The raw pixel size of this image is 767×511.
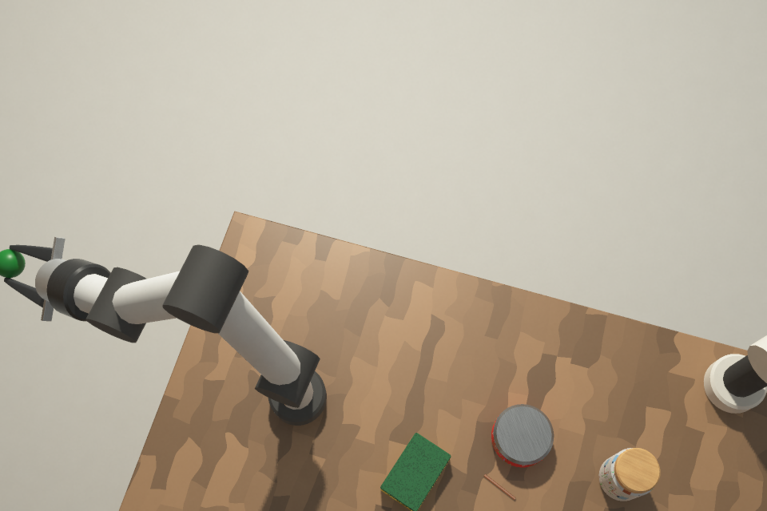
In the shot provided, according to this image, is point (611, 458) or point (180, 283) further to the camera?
point (611, 458)

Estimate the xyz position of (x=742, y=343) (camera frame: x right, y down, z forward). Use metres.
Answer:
(0.895, 0.220, 2.174)

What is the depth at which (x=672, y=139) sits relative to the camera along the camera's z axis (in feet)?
7.807

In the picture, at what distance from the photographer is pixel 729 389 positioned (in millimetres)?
1235

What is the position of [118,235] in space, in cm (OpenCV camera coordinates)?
(-69.3, -5.3, 228.4)

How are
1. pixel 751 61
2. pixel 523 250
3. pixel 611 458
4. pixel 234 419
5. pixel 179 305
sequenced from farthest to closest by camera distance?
1. pixel 751 61
2. pixel 523 250
3. pixel 234 419
4. pixel 611 458
5. pixel 179 305

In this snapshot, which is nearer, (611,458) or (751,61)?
(611,458)

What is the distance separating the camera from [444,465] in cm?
121.5

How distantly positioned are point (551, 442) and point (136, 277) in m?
0.610

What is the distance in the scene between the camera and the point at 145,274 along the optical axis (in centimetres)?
224.5

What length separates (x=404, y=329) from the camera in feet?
4.307

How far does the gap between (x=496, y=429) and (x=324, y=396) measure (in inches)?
9.73

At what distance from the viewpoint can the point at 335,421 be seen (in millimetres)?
1264

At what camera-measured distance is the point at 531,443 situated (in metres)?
1.217

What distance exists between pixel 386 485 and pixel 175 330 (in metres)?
1.126

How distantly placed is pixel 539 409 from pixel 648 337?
0.212 meters

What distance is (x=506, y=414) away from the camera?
123.1 centimetres
